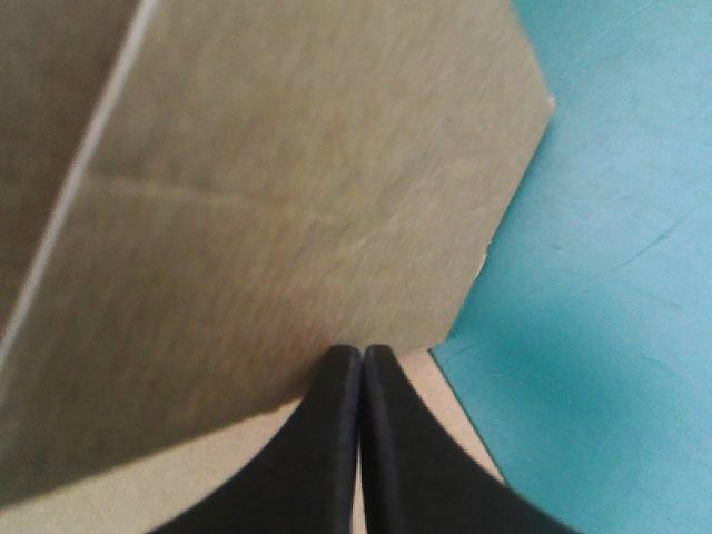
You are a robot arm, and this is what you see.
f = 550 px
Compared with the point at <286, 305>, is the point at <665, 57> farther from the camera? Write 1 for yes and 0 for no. 1
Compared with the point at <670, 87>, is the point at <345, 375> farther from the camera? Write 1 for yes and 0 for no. 0
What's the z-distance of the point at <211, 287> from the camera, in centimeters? 9 centimeters.
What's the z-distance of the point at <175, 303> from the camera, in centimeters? 8 centimeters.
